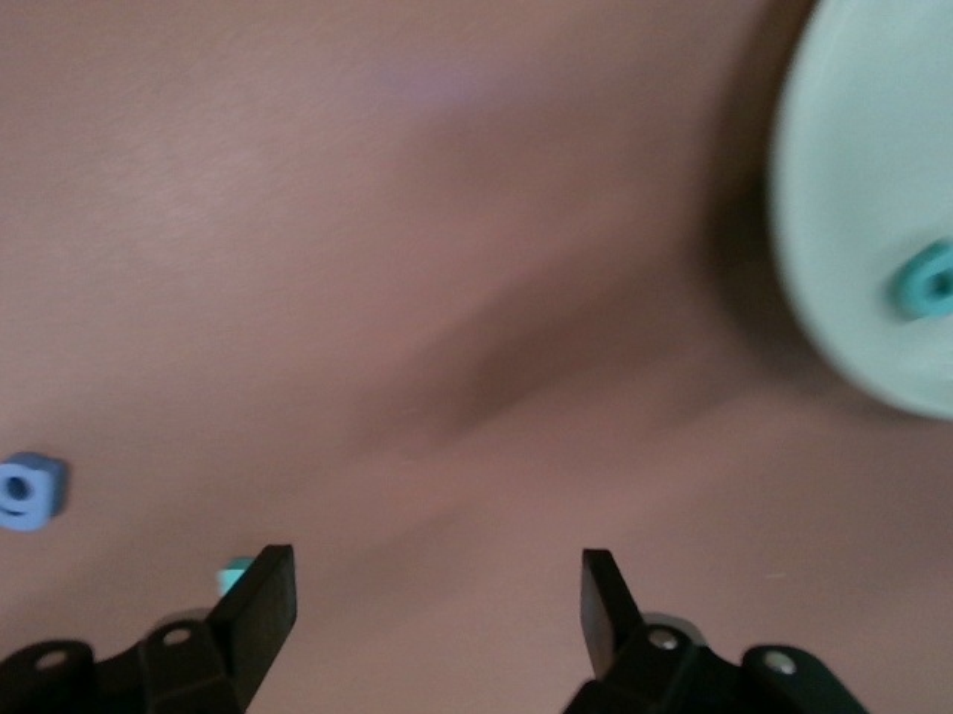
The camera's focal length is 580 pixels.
> Find the displacement vector from the gripper fingertips to the teal letter, in mm, with components along the camera axes, x right, y down, z forward.
(173, -89, 43)
